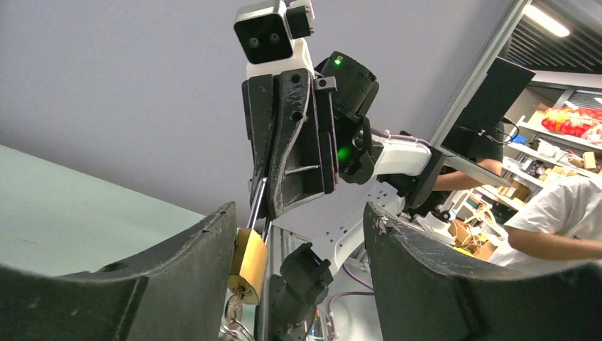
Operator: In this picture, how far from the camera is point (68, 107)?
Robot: It's 69.8 cm away.
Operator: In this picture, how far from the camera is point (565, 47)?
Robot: It's 359.2 cm away.
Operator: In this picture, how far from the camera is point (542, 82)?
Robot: It's 414.2 cm away.
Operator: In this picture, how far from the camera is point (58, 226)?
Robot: It's 53.4 cm away.
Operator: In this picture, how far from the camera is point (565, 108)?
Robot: It's 361.4 cm away.
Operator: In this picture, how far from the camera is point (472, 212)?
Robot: It's 410.4 cm away.
